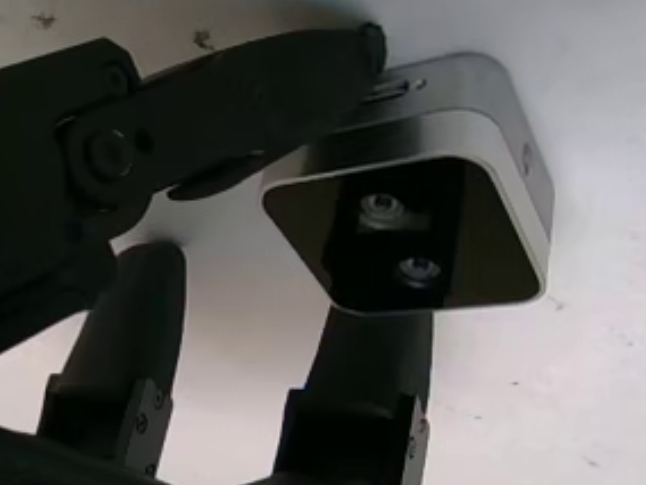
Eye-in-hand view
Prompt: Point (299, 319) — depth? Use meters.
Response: Looks like 0.23 meters.

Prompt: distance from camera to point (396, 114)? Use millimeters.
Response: Estimated at 143 millimeters.

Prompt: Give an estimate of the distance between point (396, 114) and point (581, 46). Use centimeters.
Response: Around 3 centimeters.

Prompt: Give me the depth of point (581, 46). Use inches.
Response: Its depth is about 6 inches.

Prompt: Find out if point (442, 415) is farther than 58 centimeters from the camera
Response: no

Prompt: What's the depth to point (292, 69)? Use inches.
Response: 4 inches or so.

